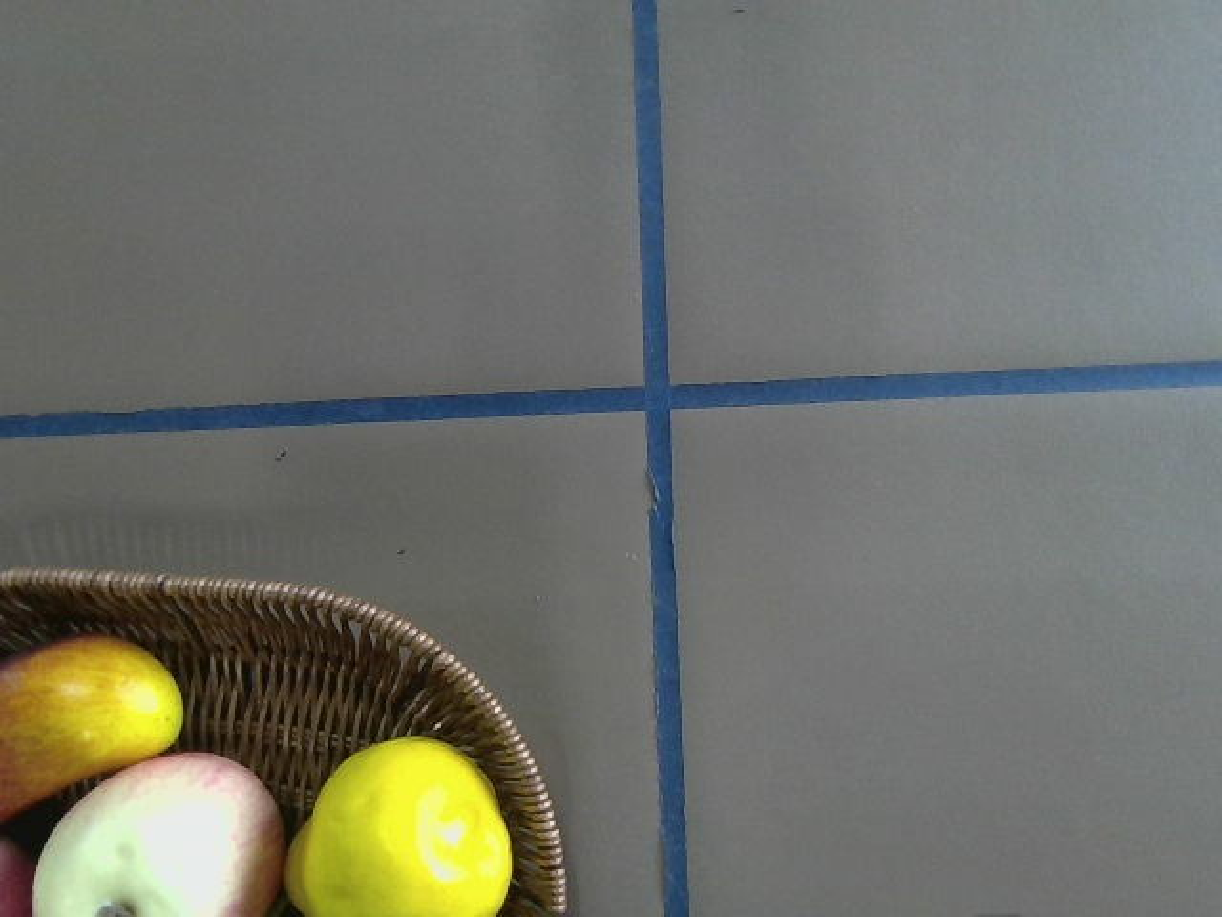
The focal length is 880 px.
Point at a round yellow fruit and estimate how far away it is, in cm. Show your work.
Location: (405, 835)
Endpoints: (304, 827), (505, 827)
Span in pixels = 505 − 304 = 201 px
Actual span ≈ 6.9 cm
Depth = focal length × actual span / span in pixels = 880 × 6.9 / 201 = 30.2 cm
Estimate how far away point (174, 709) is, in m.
0.33
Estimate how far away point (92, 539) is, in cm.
37.5
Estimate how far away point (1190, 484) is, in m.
0.36
